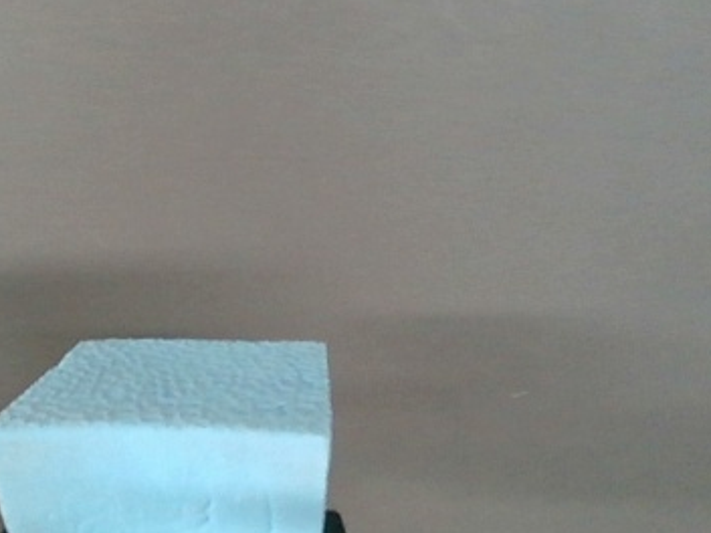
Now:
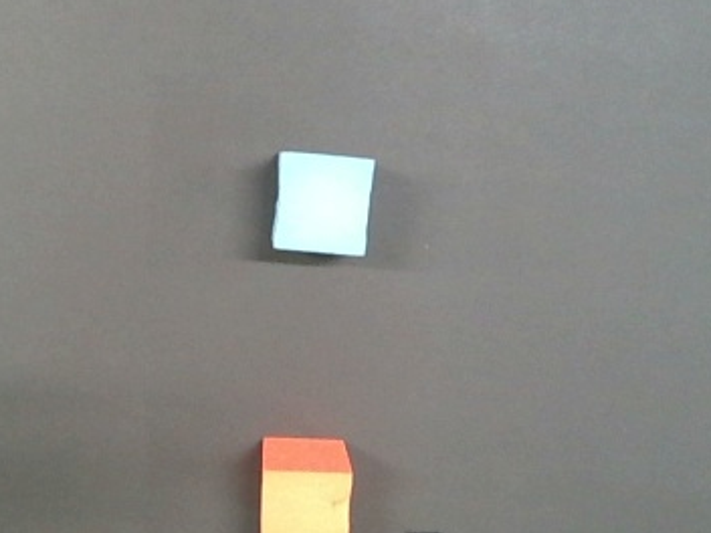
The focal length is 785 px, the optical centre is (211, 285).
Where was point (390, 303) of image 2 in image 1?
[465, 493]
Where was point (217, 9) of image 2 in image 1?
[83, 0]
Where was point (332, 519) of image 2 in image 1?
out of view
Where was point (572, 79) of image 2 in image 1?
out of view
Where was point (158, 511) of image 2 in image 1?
out of view
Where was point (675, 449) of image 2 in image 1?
out of view
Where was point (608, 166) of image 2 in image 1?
out of view
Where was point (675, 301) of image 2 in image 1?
out of view
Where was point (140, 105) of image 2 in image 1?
out of view
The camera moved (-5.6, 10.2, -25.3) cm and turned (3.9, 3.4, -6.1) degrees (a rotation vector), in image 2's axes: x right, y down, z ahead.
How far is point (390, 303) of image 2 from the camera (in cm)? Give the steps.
Same point in image 1: (465, 493)
Lens distortion: small
With the camera's turn undone = (465, 493) rotated by (-3.9, -3.4, 6.1) degrees = (393, 571)
Disparity in y = 571 − 303 = 268 px
Pixels from centre = 571 − 285 = 286 px
Depth = (focal length × move down − pixels from centre × move ahead) / disparity = (785 × 10.2 − 286 × (-25.3)) / 268 = (8007 − (-7235.8)) / 268 = 15242.8 / 268 = 56.9 cm
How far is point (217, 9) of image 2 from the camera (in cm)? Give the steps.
Same point in image 1: (83, 0)
Lens distortion: small
With the camera's turn undone = (83, 0) rotated by (-3.9, -3.4, 6.1) degrees = (66, 42)
Disparity in x = 66 − 217 = -151 px
Pixels from centre = 66 − 211 = -145 px
Depth = (focal length × move right − pixels from centre × move ahead) / disparity = (785 × (-5.6) − (-145) × (-25.3)) / (-151) = (-4396 − 3668.5) / (-151) = -8064.5 / (-151) = 53.4 cm
